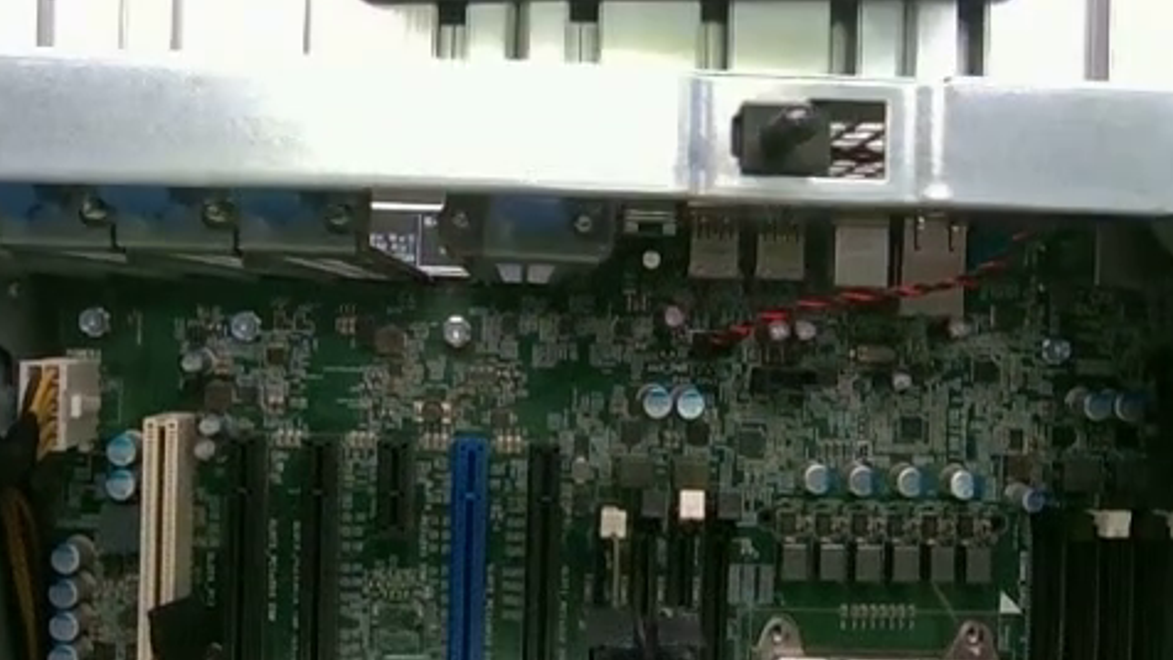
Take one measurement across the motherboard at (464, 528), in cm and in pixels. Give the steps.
Real span ≈ 30.6 cm
Endpoints: (53, 565), (1151, 467)
Apparent span = √((1151 - 53)² + (565 - 467)²) = 1102 px
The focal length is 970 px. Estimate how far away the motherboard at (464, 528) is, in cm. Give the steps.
Distance from the camera = focal length · real span / apparent span = 970 · 30.6 / 1102 = 26.9 cm
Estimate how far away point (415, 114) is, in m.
0.121
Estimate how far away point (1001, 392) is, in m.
0.276
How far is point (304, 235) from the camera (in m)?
0.162
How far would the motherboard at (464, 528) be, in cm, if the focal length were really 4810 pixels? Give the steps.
Distance from the camera = focal length · real span / apparent span = 4810 · 30.6 / 1102 = 133.6 cm
